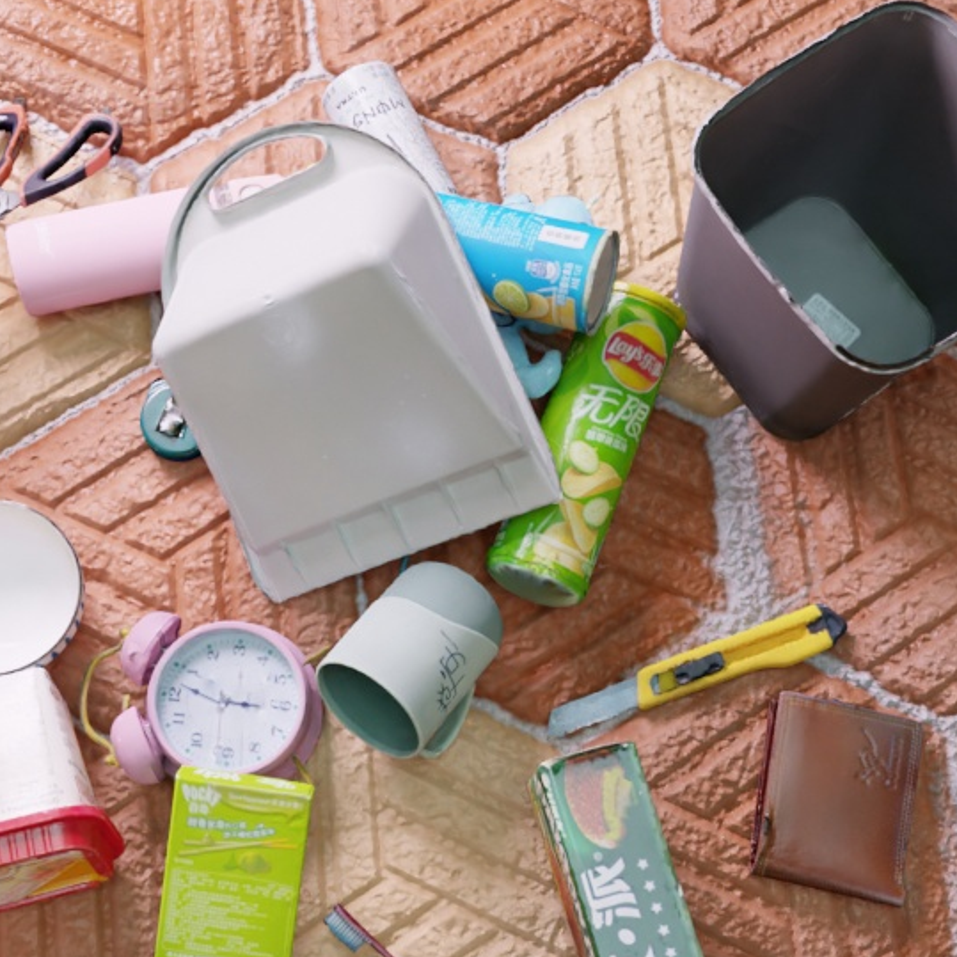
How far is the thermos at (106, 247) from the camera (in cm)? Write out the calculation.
Edge pixels: (6, 249), (176, 214)
True span across the view ≈ 11.9 cm
Apparent span = sqrt((176 - 6)^2 + (249 - 214)^2) = 174 px
Focal length ≈ 1630 px
Depth = focal length * true span / apparent span = 1630 * 11.9 / 174 = 111.5 cm
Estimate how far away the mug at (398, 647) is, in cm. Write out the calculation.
Edge pixels: (485, 588), (354, 735)
True span across the view ≈ 12.6 cm
Apparent span = sqrt((485 - 354)^2 + (735 - 588)^2) = 197 px
Depth = focal length * true span / apparent span = 1630 * 12.6 / 197 = 104.3 cm
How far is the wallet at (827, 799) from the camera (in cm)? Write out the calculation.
Edge pixels: (852, 703), (824, 889)
True span across the view ≈ 12.2 cm
Apparent span = sqrt((852 - 824)^2 + (889 - 703)^2) = 188 px
Depth = focal length * true span / apparent span = 1630 * 12.2 / 188 = 105.8 cm
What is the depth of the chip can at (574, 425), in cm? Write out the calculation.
Edge pixels: (644, 286), (527, 600)
True span across the view ≈ 22.5 cm
Apparent span = sqrt((644 - 527)^2 + (600 - 286)^2) = 335 px
Depth = focal length * true span / apparent span = 1630 * 22.5 / 335 = 109.5 cm
